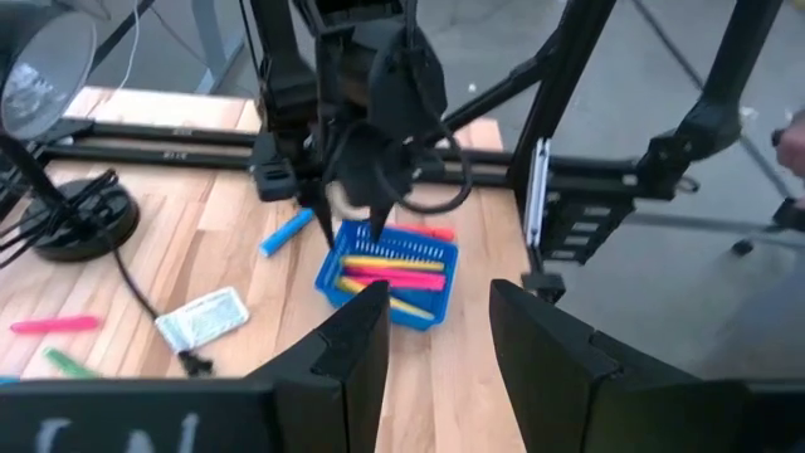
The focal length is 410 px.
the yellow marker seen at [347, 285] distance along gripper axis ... 0.357 meters.
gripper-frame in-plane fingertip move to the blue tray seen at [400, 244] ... Left by 0.019 meters; down by 0.145 meters.
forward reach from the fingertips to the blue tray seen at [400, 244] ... 0.400 meters.
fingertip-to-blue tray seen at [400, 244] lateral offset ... Left by 0.019 meters.
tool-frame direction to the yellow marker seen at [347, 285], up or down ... Down.
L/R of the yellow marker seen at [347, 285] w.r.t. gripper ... Left.
